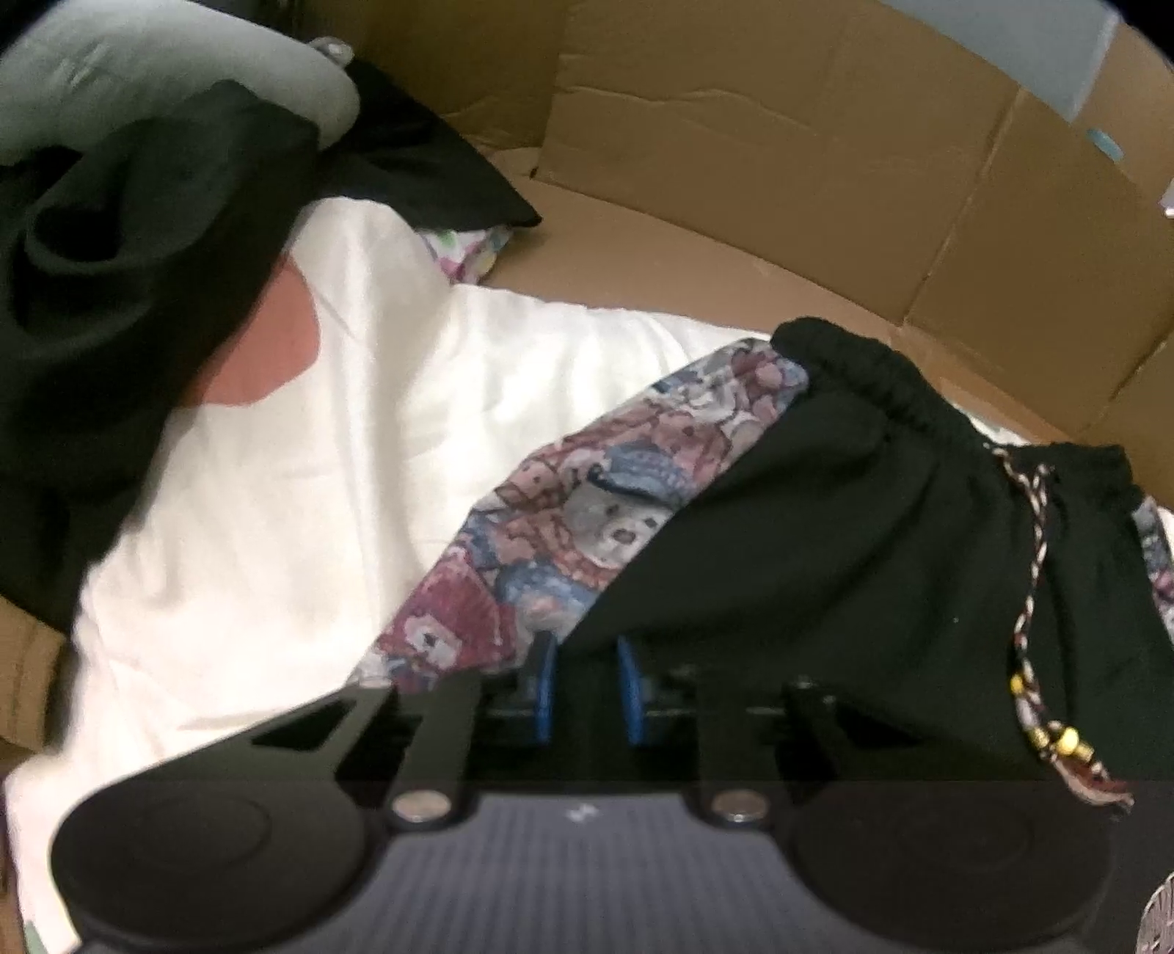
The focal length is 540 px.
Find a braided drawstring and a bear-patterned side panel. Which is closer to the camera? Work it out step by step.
Braided drawstring: pixel (1040, 530), depth ≈ 19.7 cm
Bear-patterned side panel: pixel (588, 514), depth ≈ 17.7 cm
Depths: 17.7 < 19.7
Answer: bear-patterned side panel
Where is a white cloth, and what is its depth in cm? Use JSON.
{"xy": [331, 478], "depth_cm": 16.0}
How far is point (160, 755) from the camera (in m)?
0.116
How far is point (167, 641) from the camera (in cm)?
12.9
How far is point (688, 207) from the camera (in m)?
0.350
